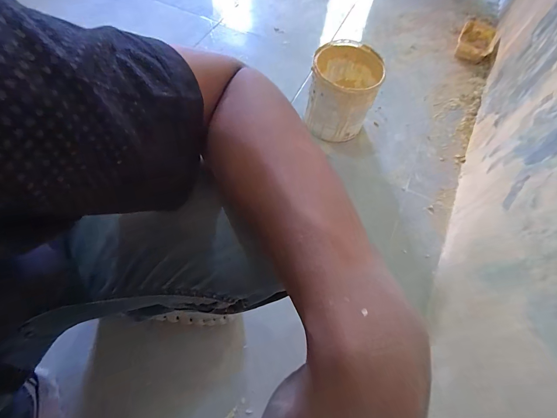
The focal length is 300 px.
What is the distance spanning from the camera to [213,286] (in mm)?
252

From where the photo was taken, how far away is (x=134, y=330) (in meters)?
0.59

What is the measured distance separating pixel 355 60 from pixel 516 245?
597 mm

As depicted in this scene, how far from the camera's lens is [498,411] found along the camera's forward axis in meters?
0.39

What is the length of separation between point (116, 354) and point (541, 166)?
0.84m

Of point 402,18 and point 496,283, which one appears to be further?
point 402,18

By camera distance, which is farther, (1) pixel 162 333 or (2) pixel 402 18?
(2) pixel 402 18

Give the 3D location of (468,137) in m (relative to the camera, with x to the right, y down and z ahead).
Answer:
(0.570, -0.217, 0.929)

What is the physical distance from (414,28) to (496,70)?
1.167ft

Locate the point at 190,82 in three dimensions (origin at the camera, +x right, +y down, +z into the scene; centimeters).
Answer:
(-5.9, -8.4, 19.9)

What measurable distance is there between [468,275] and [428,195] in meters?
0.28

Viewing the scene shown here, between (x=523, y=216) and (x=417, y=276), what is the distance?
0.845 ft

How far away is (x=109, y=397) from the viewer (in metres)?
0.53

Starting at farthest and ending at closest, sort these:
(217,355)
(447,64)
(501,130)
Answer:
1. (447,64)
2. (501,130)
3. (217,355)

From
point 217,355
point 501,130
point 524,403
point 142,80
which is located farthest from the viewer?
point 501,130

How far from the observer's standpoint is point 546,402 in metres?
0.34

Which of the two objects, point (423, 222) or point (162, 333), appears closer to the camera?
point (162, 333)

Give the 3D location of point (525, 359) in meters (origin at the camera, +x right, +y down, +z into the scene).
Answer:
(0.307, 0.187, 0.393)

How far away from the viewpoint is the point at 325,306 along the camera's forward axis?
0.14m

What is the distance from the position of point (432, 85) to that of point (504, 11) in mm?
540

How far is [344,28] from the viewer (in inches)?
46.42

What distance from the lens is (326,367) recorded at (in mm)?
128

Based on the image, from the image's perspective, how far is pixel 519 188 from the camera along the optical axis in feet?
1.87
